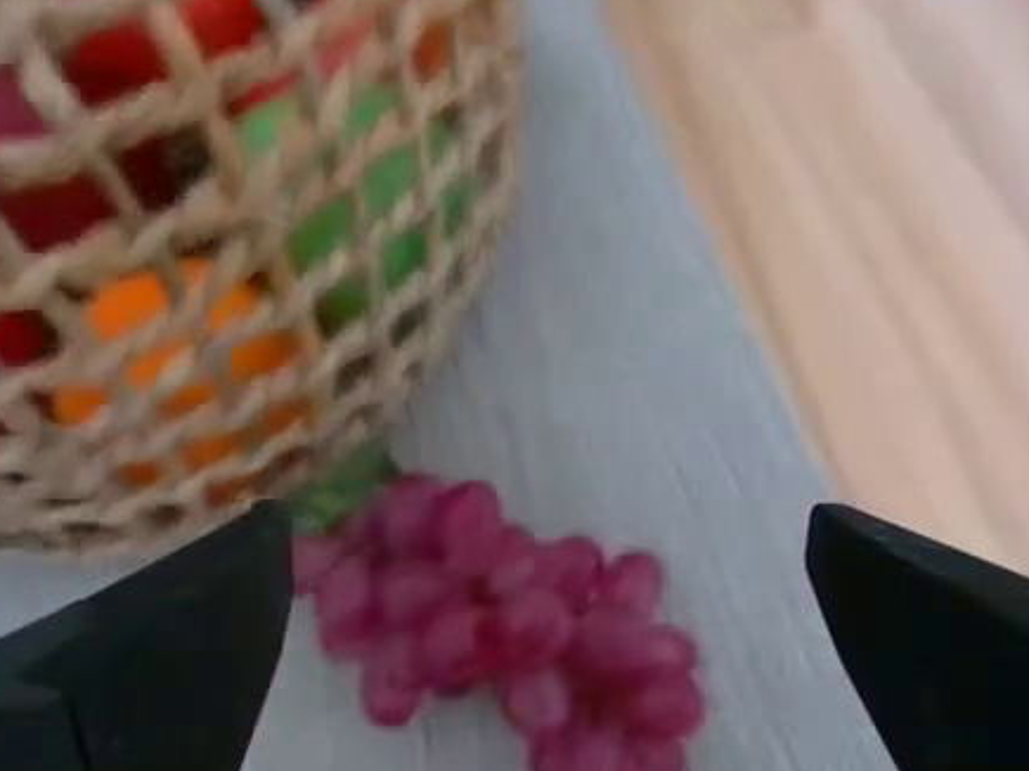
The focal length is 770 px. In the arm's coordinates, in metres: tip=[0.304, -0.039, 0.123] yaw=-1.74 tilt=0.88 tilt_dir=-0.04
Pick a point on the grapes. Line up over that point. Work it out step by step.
Grapes: pixel (507, 620)
Going straight down, the gripper lands at: (593, 655)
Error right in the image: about -0.019 m
Error up in the image: about 0.007 m
Image right, in the arm's axes = (cos(yaw), sin(yaw)) = (cos(-1.74), sin(-1.74)) = (-0.168, -0.986)
Image up, in the arm's axes = (-sin(yaw), cos(yaw)) = (0.986, -0.168)
Move = error right * image right + error up * image up = -0.019 * (-0.168, -0.986) + 0.007 * (0.986, -0.168) = (0.010, 0.018) m
Target = tip + move = (0.304, -0.039) + (0.010, 0.018) = (0.314, -0.021) m
Distance to move = sqrt(0.010^2 + 0.018^2) = 0.021 m
Lined up before the move (within 0.02 m)? 0.021 >= 0.02, so no
